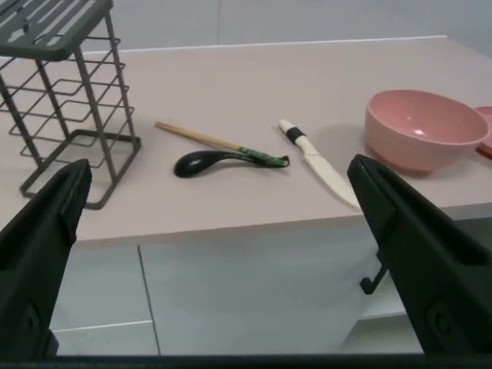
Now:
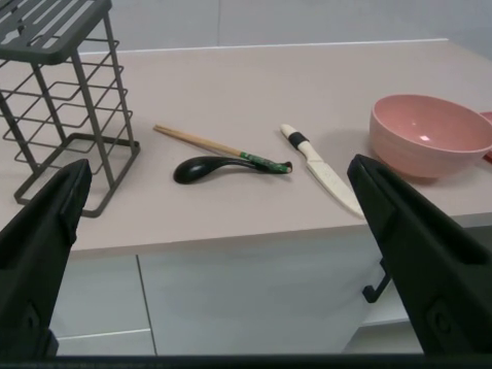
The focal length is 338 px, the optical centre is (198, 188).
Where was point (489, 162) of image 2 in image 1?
[481, 154]
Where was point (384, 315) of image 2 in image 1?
[382, 308]
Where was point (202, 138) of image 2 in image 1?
[201, 134]
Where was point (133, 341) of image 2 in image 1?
[135, 332]
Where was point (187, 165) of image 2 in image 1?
[187, 159]
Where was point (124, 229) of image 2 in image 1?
[125, 220]
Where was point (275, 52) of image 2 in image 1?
[274, 50]
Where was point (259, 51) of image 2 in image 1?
[259, 49]
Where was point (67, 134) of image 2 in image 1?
[70, 131]
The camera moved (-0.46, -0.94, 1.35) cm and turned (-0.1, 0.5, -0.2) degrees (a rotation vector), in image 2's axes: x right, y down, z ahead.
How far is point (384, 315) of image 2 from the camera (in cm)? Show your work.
In image 1: (382, 308)
Lens distortion: small
Corrected for the turn = (382, 308) rotated by (0.1, -0.5, 0.2) degrees = (378, 307)
Parallax in y = 307 − 315 = -8 px, too small to triangulate
Depth ≈ 68.3 cm
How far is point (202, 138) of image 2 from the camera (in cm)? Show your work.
In image 1: (201, 134)
Lens distortion: small
Corrected for the turn = (201, 134) rotated by (0.1, -0.5, 0.2) degrees = (198, 133)
Parallax in y = 133 − 138 = -5 px, too small to triangulate
Depth ≈ 51.0 cm
